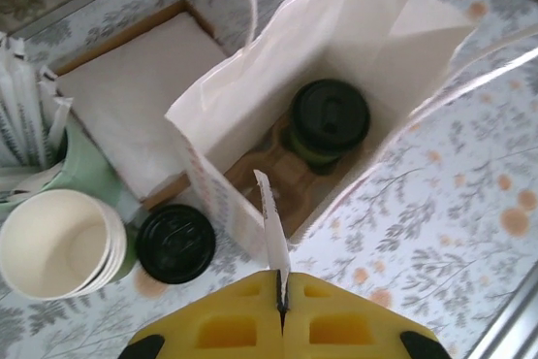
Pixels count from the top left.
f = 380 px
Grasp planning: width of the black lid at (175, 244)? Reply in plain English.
Probably around 0.090m.
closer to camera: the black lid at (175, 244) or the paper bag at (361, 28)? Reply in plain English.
The closer one is the paper bag.
